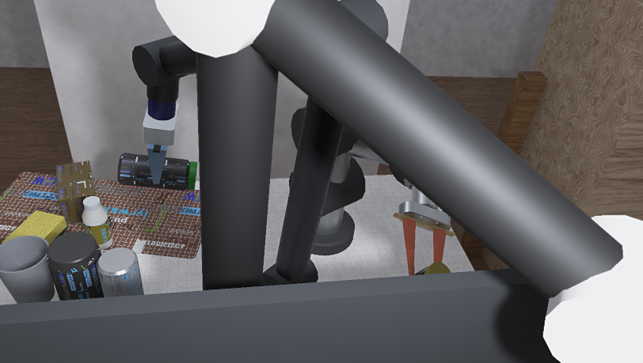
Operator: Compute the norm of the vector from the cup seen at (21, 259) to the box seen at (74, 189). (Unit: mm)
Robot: 201
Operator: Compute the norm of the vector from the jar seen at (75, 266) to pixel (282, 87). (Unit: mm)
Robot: 860
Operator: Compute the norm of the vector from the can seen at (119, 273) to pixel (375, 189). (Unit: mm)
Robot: 661
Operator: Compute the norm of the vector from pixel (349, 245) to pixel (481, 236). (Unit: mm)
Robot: 743
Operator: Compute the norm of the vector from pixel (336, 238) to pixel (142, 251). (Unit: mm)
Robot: 403
